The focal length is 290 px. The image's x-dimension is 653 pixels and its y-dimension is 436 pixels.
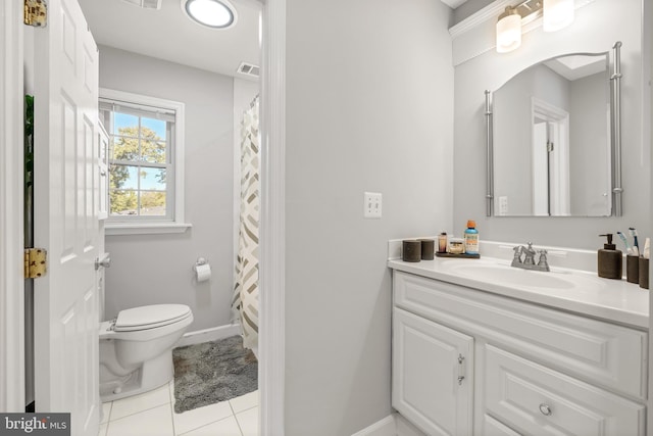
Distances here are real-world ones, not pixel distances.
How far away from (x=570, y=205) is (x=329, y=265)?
1141 millimetres

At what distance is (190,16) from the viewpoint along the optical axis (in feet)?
6.14

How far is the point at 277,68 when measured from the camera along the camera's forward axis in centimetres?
112

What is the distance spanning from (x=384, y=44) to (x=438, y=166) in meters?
0.73

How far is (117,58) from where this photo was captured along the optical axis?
2.24 meters

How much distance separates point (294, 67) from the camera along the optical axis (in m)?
1.17

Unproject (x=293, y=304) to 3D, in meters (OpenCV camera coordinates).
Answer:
(-0.14, 0.36, 1.18)

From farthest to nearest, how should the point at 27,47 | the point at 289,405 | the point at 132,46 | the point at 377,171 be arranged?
the point at 132,46 > the point at 377,171 > the point at 289,405 > the point at 27,47

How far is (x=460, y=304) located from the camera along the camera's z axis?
1097 millimetres

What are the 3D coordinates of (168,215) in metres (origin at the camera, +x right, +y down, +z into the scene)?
(-1.40, -0.02, 2.53)

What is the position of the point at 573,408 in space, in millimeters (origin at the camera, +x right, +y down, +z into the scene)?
(699, 539, 805)

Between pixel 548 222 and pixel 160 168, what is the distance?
2829 millimetres

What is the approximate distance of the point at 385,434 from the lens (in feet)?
4.54

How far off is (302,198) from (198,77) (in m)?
2.08

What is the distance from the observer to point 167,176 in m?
2.55

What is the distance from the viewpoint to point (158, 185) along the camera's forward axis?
2.52 m

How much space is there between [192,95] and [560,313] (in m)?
2.87

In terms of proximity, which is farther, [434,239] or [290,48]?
[434,239]

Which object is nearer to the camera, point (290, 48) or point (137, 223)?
point (290, 48)

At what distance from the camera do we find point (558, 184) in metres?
1.35

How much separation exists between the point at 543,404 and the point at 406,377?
0.57 m

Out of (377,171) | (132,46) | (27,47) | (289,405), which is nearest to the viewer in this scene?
(27,47)
